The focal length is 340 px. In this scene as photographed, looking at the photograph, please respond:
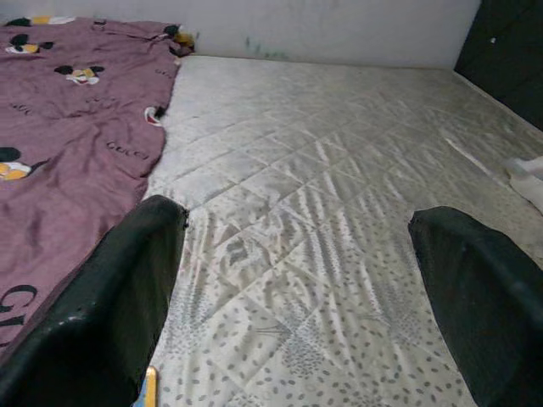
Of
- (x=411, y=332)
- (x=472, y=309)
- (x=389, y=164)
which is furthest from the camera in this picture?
(x=389, y=164)

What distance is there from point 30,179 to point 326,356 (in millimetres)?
603

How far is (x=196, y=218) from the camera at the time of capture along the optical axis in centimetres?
62.3

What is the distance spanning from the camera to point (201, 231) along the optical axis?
60.0 centimetres

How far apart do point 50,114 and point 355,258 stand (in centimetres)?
77.0

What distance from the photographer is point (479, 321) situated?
0.072m

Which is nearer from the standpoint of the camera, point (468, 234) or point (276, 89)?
point (468, 234)

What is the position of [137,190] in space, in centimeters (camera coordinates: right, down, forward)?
(-25.7, -2.1, 65.1)

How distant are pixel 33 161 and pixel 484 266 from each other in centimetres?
81.1

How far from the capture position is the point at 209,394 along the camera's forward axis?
0.399 meters

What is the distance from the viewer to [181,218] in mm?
94

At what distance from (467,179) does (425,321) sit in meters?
0.454

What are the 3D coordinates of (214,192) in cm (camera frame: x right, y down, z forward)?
(-11.6, -1.8, 68.4)

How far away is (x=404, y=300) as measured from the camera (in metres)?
0.524

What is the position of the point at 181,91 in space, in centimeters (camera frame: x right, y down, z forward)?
(-27.4, -32.8, 102.9)

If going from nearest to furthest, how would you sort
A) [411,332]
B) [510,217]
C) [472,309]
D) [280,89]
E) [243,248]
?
1. [472,309]
2. [411,332]
3. [243,248]
4. [510,217]
5. [280,89]

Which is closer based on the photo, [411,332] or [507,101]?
[411,332]

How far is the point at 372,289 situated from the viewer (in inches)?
21.06

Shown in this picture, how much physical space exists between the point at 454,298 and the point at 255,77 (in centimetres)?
118.7

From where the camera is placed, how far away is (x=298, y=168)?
0.773 metres

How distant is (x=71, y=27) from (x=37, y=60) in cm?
21.2

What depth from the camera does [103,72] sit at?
102.0 cm
